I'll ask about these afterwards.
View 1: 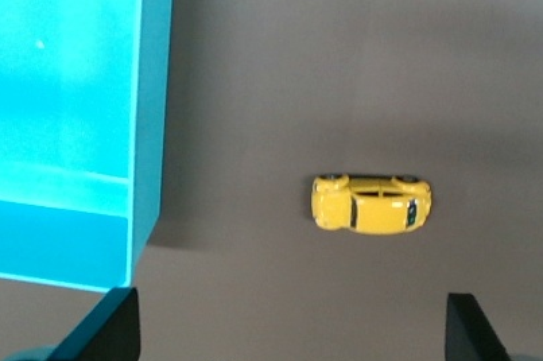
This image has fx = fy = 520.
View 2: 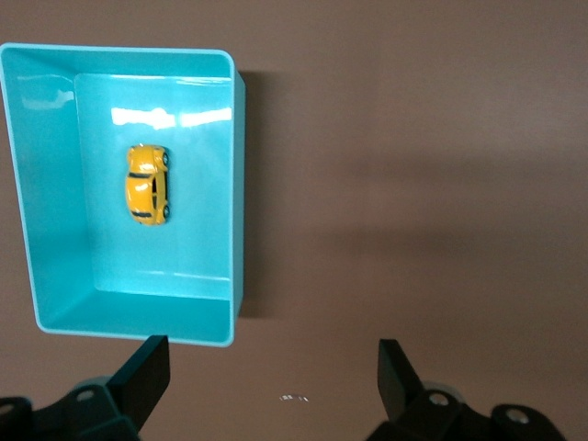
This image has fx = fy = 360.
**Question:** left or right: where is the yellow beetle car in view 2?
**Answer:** Left

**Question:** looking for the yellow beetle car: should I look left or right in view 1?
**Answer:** Right

